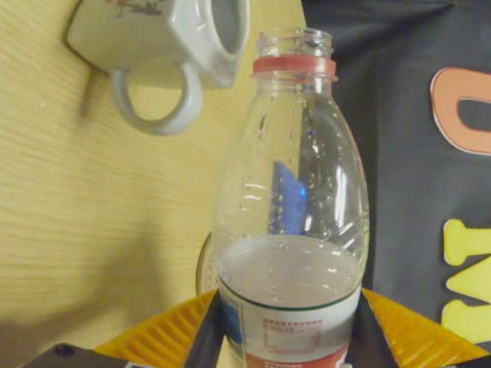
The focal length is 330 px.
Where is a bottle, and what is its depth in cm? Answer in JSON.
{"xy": [288, 234], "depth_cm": 10.9}
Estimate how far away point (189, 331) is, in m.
0.11
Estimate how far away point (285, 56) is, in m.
0.11
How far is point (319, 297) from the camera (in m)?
0.11
